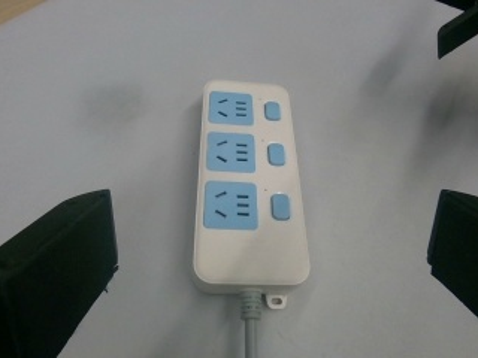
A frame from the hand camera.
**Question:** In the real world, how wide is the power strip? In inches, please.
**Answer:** 2.8

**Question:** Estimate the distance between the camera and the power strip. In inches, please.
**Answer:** 7.9

